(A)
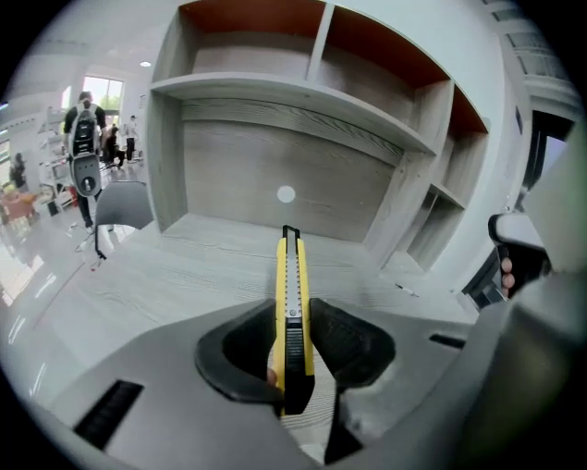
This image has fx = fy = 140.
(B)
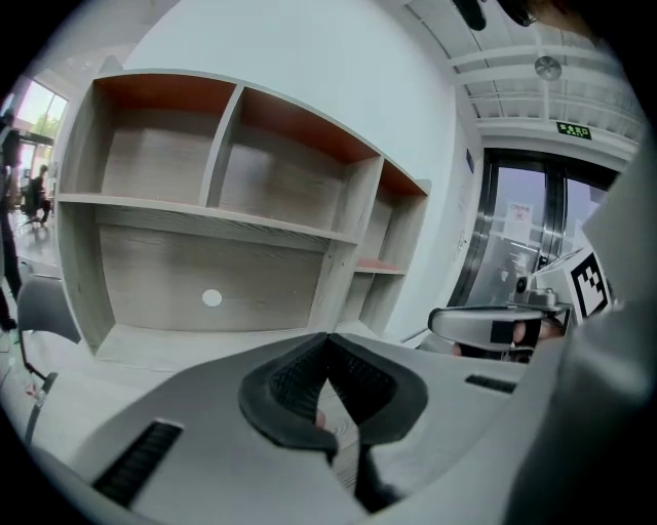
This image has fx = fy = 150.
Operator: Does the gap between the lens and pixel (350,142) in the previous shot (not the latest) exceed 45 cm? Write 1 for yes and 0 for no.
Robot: 0
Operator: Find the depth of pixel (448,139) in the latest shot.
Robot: Roughly 68.3 cm
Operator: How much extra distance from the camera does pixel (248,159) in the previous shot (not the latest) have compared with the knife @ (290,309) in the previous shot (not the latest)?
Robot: Roughly 23.0 cm
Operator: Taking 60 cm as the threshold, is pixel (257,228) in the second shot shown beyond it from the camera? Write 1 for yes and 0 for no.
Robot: 0
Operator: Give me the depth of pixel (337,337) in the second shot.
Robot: Roughly 9.4 cm
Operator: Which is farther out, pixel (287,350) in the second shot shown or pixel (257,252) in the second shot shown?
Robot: Pixel (257,252) in the second shot shown
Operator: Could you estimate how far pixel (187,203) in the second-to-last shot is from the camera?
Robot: Roughly 37.5 cm
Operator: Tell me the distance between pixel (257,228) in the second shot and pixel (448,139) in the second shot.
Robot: Roughly 121.1 cm
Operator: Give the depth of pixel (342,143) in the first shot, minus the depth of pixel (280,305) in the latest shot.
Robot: -15.2 cm
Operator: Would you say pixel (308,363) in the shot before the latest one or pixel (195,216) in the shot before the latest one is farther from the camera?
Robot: Pixel (195,216) in the shot before the latest one
